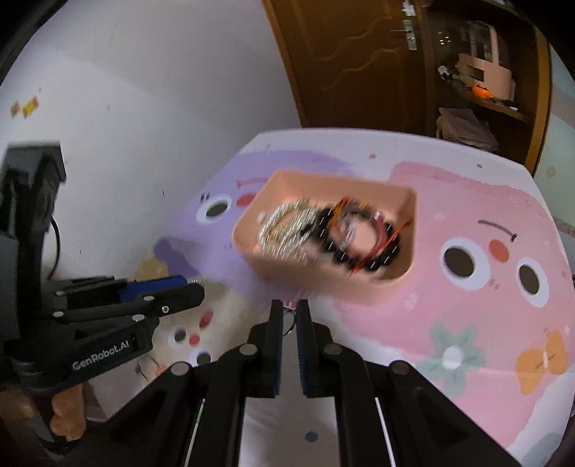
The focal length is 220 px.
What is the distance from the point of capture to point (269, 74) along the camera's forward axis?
106.6 cm

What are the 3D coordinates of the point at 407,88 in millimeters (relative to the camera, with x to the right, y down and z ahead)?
(683, -851, 937)

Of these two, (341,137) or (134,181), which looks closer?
(341,137)

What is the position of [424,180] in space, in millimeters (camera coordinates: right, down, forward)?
(206, -83, 282)

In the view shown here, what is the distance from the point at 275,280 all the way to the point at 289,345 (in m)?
0.070

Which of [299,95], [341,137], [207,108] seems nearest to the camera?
[341,137]

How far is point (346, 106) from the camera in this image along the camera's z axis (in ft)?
4.048

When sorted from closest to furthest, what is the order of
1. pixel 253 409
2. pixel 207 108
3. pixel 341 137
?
1. pixel 253 409
2. pixel 341 137
3. pixel 207 108

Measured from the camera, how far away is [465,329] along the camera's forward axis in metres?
0.140

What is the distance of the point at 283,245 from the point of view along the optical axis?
0.768 ft

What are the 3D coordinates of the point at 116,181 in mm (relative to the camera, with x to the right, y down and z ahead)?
(-561, -183, 554)

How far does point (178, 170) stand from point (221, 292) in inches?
28.04

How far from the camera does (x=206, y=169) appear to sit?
0.896 m

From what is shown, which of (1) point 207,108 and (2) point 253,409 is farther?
(1) point 207,108

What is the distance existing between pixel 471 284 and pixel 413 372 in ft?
0.593

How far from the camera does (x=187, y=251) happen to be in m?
0.303

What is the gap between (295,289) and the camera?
21.9 centimetres

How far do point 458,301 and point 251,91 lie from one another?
1227mm

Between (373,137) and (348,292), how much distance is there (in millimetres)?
348

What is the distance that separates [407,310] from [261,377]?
160 mm

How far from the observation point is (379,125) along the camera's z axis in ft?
4.005

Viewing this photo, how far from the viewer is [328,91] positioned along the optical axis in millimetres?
1204

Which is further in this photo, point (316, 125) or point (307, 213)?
point (316, 125)
